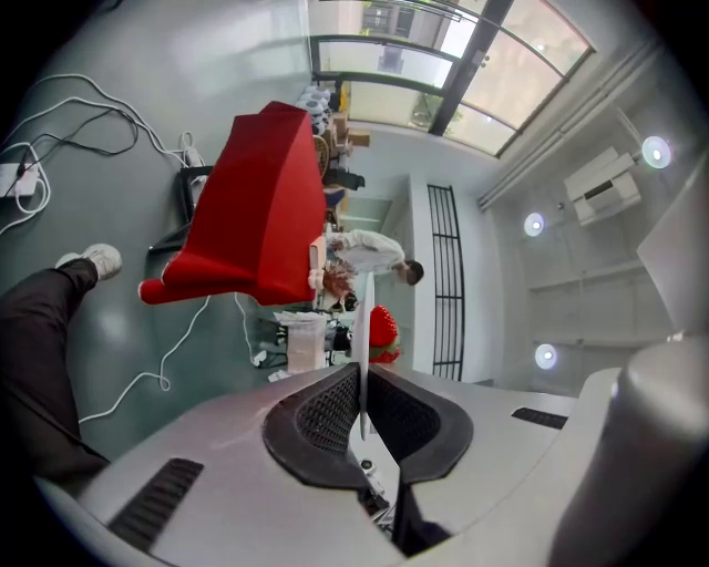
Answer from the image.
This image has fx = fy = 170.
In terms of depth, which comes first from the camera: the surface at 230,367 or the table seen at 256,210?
table seen at 256,210

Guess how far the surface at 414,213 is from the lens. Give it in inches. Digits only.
144.7

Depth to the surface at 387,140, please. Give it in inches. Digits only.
114.0

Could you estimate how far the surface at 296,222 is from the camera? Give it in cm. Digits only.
59.4

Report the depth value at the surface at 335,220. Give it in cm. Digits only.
513.2

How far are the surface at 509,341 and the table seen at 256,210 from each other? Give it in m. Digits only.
5.258

